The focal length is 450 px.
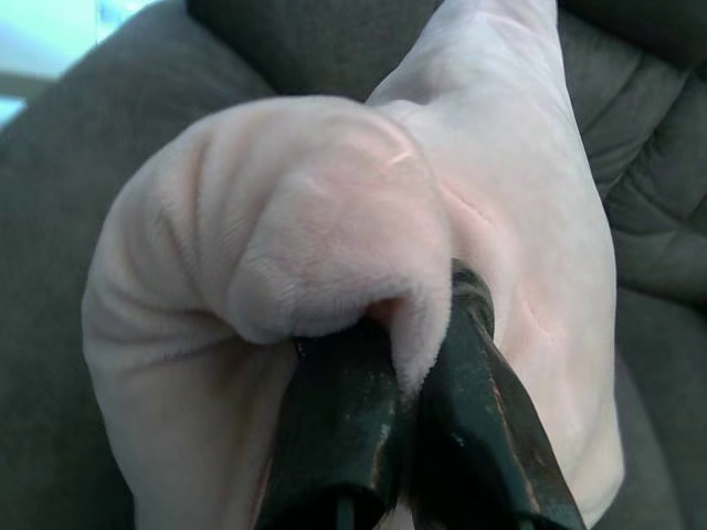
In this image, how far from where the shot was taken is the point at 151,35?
460mm

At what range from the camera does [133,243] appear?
0.277 ft

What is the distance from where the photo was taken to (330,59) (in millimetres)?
489

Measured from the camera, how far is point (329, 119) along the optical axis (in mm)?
73

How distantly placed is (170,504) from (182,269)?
58 millimetres

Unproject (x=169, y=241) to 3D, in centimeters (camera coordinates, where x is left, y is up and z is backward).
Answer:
(3.2, 0.3, -7.7)

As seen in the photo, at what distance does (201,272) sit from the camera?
75 mm

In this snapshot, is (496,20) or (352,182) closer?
(352,182)

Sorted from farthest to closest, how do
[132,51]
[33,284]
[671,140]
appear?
[671,140], [132,51], [33,284]

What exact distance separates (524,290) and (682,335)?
0.847 m

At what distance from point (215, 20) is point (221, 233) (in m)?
0.499

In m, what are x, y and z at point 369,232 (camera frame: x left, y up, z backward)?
(-0.002, 0.004, -0.060)

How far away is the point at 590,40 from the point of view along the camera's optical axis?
577mm

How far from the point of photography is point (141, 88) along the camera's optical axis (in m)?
0.389

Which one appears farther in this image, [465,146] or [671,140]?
[671,140]

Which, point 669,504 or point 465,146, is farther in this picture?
point 669,504

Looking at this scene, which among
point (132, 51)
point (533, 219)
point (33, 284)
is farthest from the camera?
point (132, 51)

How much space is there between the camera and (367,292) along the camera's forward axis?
5.9cm

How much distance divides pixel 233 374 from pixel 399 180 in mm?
54

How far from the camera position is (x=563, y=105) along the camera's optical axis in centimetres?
23.7

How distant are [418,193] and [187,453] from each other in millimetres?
76

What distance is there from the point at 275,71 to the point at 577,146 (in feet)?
1.248

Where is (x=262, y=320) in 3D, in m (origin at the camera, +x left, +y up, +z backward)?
(0.013, -0.008, -0.062)
